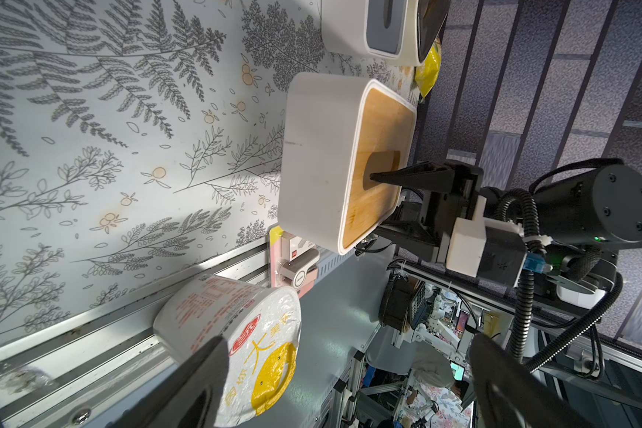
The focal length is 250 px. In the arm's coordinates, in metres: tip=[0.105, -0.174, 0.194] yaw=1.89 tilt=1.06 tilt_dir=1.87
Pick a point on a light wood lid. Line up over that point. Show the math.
Light wood lid: pixel (375, 137)
Spot straight below the gripper: (120, 220)
Offset right in the image ≈ 0.138 m
Offset up in the image ≈ 0.039 m
Image right, in the arm's axes = (cos(yaw), sin(yaw)) = (cos(1.89), sin(1.89)) = (-0.314, 0.949)
Image up, in the arm's axes = (-sin(yaw), cos(yaw)) = (-0.949, -0.314)
Move = offset right × image right + offset up × image up = 0.138 × (-0.314, 0.949) + 0.039 × (-0.949, -0.314) = (-0.080, 0.119) m
Target = tip + move = (0.105, -0.174) + (-0.080, 0.119) = (0.025, -0.055) m
Distance to move = √((-0.080)² + 0.119²) = 0.143 m
Lined up to begin with (within 0.02 m)? 0.143 ≥ 0.02, so no
